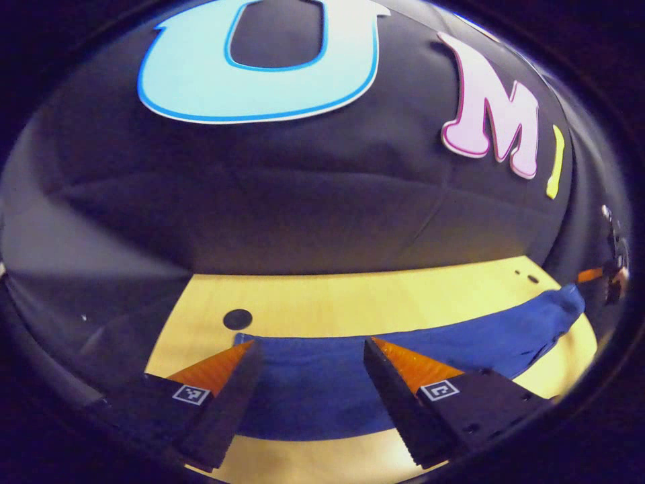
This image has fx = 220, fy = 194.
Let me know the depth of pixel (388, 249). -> 40.3 cm.
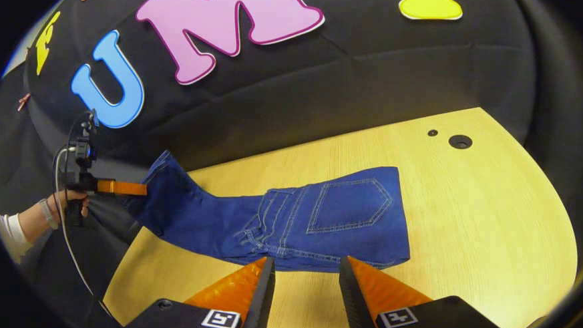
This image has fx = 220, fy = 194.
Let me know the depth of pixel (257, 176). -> 58.3 cm.
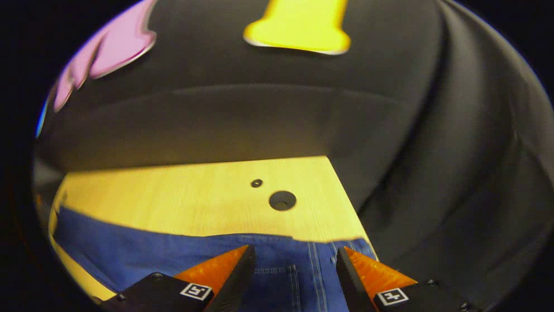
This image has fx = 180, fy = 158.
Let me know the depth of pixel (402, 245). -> 39.9 cm.
